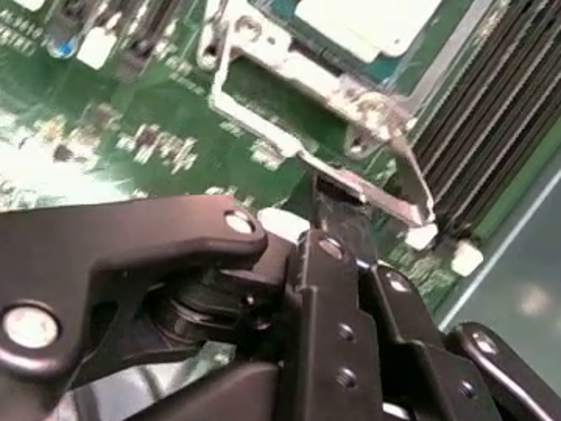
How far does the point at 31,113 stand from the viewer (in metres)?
0.189

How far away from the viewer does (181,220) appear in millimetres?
108

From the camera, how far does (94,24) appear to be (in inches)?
6.79

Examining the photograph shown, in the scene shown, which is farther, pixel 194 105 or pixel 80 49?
pixel 194 105

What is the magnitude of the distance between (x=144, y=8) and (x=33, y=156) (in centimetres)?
5.8

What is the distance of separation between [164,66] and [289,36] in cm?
3.9

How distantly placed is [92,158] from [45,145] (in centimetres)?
1.4

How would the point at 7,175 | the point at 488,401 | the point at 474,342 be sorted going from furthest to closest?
the point at 7,175 > the point at 474,342 > the point at 488,401

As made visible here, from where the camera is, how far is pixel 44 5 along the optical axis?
179mm

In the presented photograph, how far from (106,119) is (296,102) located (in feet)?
0.196

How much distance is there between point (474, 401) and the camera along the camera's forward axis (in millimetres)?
95

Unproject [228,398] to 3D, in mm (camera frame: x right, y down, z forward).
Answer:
(-7, 25, 80)

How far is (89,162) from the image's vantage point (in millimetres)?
197

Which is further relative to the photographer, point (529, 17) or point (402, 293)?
point (529, 17)

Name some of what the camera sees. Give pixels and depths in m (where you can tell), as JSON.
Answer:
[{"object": "cpu cover", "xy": [279, 55], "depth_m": 0.189}, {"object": "thin wire locking lever", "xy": [373, 195]}]

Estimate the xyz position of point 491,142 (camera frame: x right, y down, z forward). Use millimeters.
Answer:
(71, -23, 209)

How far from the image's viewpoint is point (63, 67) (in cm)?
18.7

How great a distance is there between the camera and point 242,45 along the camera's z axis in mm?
186
